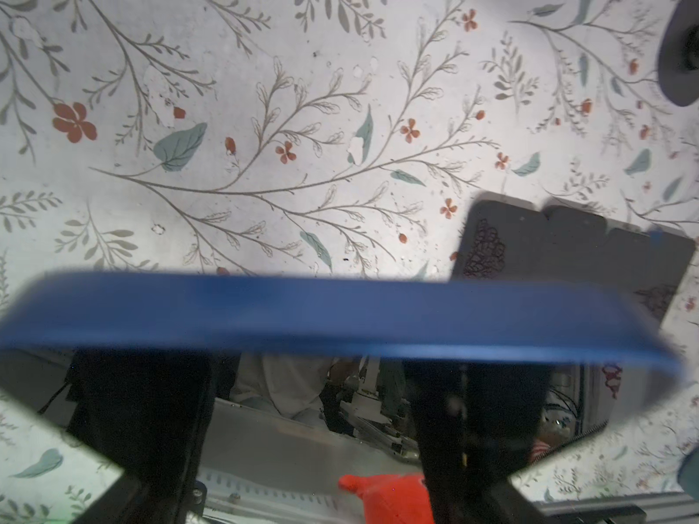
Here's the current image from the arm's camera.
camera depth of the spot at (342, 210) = 193 mm.
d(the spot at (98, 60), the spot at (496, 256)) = 276 mm.
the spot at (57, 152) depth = 132 mm.
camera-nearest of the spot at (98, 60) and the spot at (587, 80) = The spot at (98, 60).
